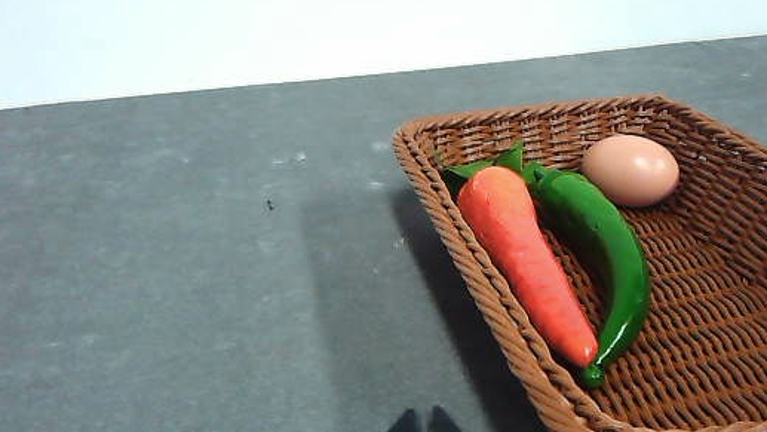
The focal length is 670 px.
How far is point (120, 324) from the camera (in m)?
0.36
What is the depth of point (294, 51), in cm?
71.1
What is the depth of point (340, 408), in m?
0.30
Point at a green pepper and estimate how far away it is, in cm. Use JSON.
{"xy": [606, 247], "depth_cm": 34.1}
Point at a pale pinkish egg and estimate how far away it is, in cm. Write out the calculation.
Position in the image: (629, 169)
Edges: (603, 139), (663, 199)
Apparent span = sqrt((663 - 603)^2 + (199 - 139)^2) = 85 px
Physical span ≈ 5.3 cm
Depth = focal length * physical span / apparent span = 670 * 5.3 / 85 = 41.8 cm
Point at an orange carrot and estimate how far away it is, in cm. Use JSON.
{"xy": [528, 259], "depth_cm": 32.1}
